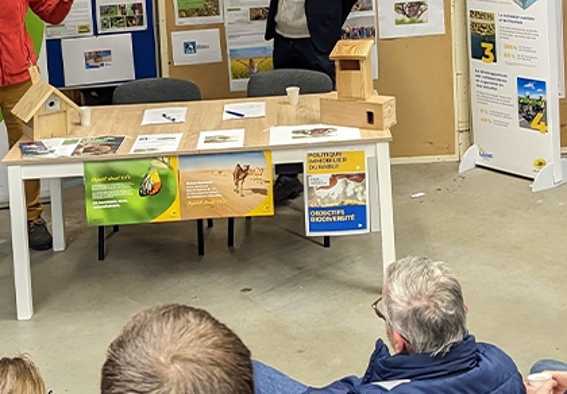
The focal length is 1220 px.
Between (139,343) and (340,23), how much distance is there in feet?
17.8

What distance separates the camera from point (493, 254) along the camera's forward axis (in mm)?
6297

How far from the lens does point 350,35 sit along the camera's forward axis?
786cm

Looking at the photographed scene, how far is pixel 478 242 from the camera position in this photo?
649 cm

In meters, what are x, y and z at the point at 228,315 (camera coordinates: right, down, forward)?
(-0.25, 0.55, 5.69)

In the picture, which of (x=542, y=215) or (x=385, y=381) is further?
(x=542, y=215)

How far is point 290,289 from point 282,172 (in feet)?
3.93

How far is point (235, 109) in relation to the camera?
6.37m

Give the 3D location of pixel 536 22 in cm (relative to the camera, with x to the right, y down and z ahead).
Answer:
(152, -105, 727)

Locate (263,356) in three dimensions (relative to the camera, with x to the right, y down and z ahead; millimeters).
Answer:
(-83, 684, 5218)

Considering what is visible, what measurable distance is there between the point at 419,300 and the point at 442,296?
2.2 inches

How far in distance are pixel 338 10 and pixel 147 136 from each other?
1907 millimetres

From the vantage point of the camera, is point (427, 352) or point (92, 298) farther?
point (92, 298)

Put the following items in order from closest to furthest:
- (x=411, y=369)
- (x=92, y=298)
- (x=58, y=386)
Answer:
(x=411, y=369) < (x=58, y=386) < (x=92, y=298)

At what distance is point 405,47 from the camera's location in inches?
312

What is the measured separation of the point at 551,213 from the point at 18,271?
3.01m

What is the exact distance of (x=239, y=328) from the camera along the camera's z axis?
551cm

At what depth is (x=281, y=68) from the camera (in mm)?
7585

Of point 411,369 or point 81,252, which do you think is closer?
point 411,369

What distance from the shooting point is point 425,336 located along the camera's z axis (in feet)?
9.29

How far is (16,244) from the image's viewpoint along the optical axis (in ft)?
18.7

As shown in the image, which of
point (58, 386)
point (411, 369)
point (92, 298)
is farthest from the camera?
point (92, 298)

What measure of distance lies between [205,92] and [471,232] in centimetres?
226
